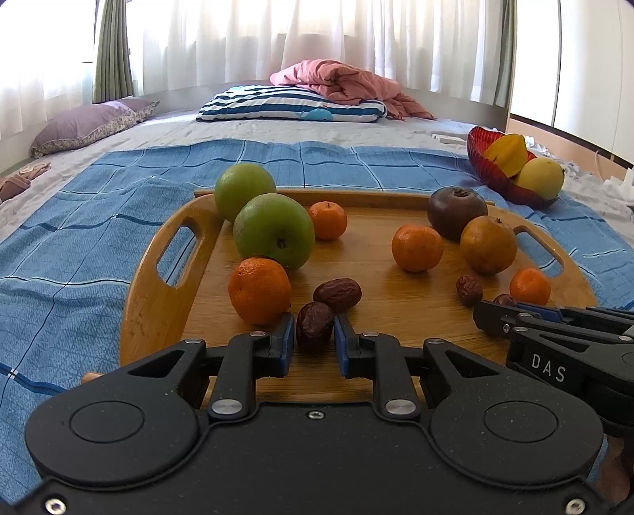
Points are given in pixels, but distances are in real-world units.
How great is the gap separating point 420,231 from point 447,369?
160 mm

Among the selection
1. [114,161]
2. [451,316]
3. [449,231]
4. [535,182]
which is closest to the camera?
[451,316]

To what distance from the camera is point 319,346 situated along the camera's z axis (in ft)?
0.51

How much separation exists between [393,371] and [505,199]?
493mm

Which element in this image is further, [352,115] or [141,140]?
[352,115]

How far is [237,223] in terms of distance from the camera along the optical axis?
0.20 meters

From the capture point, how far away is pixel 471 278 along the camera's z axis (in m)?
0.20

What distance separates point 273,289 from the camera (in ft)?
0.54

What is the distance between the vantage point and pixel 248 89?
1098 millimetres

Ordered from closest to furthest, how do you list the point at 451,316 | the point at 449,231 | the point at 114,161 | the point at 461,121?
the point at 451,316 → the point at 449,231 → the point at 114,161 → the point at 461,121

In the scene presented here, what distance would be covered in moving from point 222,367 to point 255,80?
1.62 m

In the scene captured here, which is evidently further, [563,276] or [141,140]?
[141,140]

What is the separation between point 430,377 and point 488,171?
484 mm

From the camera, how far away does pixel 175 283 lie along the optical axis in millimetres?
198

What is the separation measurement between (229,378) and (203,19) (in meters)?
1.76

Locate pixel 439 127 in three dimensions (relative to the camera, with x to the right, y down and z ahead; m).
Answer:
(0.504, -0.499, 1.066)

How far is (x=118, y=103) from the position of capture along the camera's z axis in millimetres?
1078

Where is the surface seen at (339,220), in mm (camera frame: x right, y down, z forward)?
(21, -26, 263)

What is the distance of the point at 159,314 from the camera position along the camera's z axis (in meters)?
0.16

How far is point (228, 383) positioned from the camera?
0.07m

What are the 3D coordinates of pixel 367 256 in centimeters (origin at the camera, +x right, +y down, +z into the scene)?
(4.4, 0.6, 25.2)

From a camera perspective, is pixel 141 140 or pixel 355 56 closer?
pixel 141 140

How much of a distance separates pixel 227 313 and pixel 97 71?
163.3 centimetres
